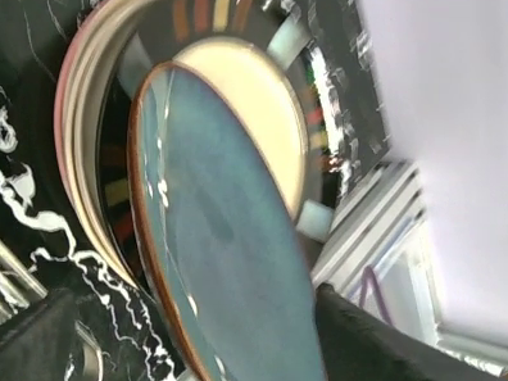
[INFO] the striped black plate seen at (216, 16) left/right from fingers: right: 0.008m
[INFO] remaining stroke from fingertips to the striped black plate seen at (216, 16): 0.217m
